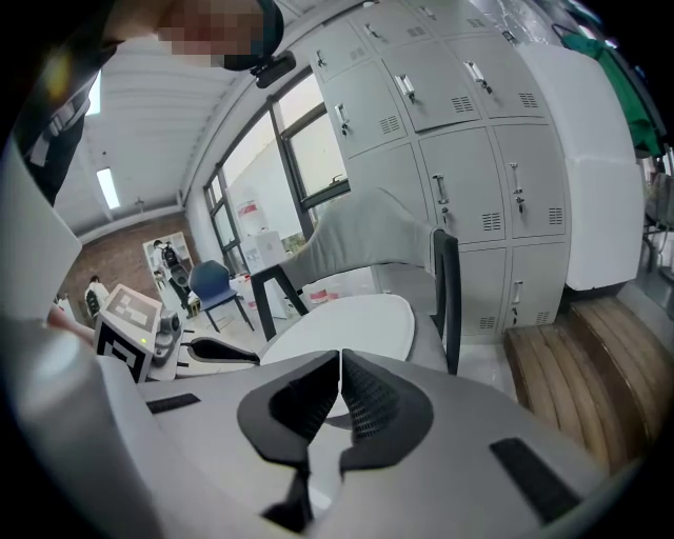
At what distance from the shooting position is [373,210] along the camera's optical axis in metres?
0.515

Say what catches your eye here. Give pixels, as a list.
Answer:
- cushion (353, 322)

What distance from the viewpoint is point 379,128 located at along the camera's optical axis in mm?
514

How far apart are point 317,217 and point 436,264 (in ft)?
5.572

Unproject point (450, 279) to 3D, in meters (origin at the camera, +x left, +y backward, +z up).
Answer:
(-0.164, -0.209, -0.012)

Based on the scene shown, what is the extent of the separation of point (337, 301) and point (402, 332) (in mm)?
278

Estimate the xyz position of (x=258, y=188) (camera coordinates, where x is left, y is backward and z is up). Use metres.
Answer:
(1.202, -2.051, 1.221)

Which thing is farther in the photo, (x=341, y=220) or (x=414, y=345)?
(x=341, y=220)

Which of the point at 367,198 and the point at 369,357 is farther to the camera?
the point at 367,198

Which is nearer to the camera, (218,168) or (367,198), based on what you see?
(367,198)

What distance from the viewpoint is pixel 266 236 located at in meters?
1.450

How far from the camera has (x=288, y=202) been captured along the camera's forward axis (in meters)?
1.883

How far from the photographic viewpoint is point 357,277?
1.074 metres

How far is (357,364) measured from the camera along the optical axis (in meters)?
0.087

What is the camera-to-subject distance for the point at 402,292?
2.405 feet

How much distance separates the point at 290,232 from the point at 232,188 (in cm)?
162.5

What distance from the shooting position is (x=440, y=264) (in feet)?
0.971

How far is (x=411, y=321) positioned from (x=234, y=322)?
2294mm
